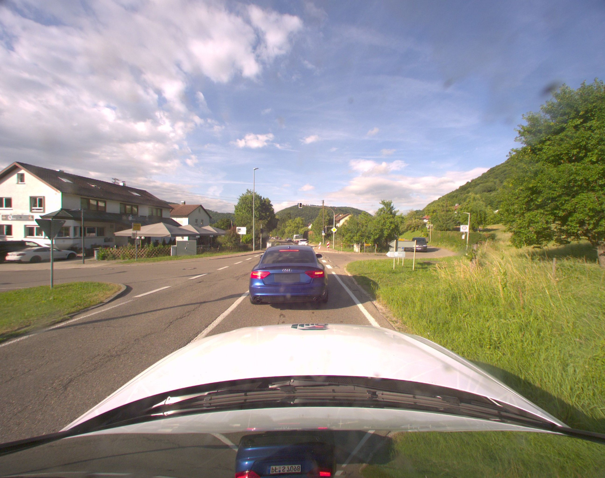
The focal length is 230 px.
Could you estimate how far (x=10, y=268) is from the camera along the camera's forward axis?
1762 cm

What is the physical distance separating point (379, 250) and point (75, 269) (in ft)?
92.0

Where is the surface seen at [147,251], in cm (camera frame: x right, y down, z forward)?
(-1560, 135, 2211)

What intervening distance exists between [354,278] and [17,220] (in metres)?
38.0

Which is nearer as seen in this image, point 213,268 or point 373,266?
point 373,266

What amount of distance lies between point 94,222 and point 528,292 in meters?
38.8

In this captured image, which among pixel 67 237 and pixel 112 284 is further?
pixel 67 237

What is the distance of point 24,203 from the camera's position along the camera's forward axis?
25027 mm

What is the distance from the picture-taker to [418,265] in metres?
14.2

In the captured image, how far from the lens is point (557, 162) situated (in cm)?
1013

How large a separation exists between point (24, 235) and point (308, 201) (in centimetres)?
4123

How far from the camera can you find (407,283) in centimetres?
735

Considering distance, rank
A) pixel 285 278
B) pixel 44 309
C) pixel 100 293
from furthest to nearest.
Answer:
pixel 100 293
pixel 44 309
pixel 285 278

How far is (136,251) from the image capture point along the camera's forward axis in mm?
21921

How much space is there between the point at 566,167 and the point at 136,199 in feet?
145

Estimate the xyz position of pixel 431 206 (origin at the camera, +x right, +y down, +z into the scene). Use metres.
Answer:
(35.77, -8.72, 64.75)

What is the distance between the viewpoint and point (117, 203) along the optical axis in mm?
30560

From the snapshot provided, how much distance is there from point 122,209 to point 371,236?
3537cm

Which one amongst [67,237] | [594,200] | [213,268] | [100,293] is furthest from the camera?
[67,237]

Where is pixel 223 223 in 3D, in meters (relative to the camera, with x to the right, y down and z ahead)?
(-17.85, -3.00, 48.72)

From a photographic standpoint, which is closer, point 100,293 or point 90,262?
point 100,293

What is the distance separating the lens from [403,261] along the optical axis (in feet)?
52.0

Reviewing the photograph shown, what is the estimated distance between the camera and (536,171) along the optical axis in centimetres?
943
